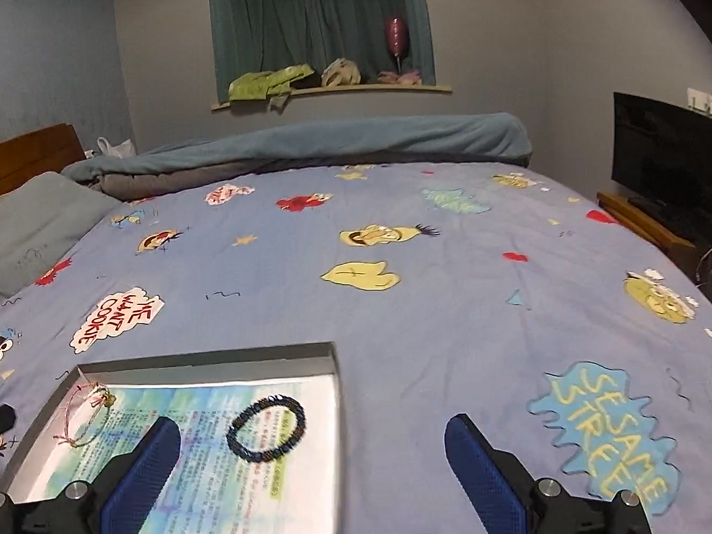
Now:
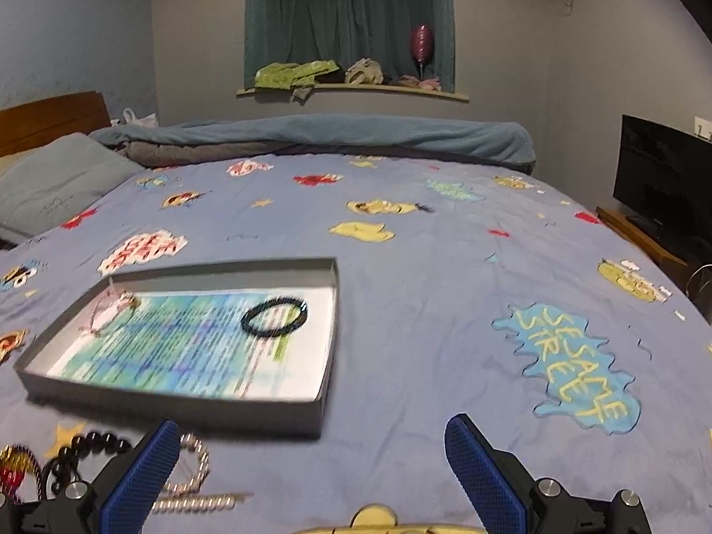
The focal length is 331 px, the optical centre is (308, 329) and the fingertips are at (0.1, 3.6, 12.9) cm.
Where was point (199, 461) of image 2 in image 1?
out of view
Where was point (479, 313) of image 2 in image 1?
[512, 390]
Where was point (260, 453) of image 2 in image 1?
out of view
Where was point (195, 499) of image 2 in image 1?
out of view
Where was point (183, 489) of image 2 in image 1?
out of view
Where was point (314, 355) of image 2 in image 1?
[318, 492]
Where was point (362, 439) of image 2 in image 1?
out of view
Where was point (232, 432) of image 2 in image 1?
out of view
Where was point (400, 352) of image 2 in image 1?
[423, 471]
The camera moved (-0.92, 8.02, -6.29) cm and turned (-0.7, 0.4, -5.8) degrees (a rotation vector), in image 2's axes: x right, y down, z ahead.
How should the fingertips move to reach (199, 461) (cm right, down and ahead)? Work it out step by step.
Same point in image 1: out of view, so can't triangulate
Depth ≈ 18.9 cm
Right of the camera ≈ -6.9 cm
Down from the camera ≈ 8.3 cm
From the fingertips = (right, down, depth) − fingertips = (-6.9, 8.3, 18.9) − (0.1, 3.6, 12.9) = (-7.0, 4.7, 6.0) cm
Would the fingertips close on that exact spot? no
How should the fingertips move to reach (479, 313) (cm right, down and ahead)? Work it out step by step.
Same point in image 1: (512, 390)
Lens distortion: too large to triangulate
Depth ≈ 29.1 cm
Right of the camera ≈ 16.7 cm
Down from the camera ≈ -1.6 cm
From the fingertips = (right, down, depth) − fingertips = (16.7, -1.6, 29.1) − (0.1, 3.6, 12.9) = (16.6, -5.2, 16.2) cm
Would the fingertips close on that exact spot? no
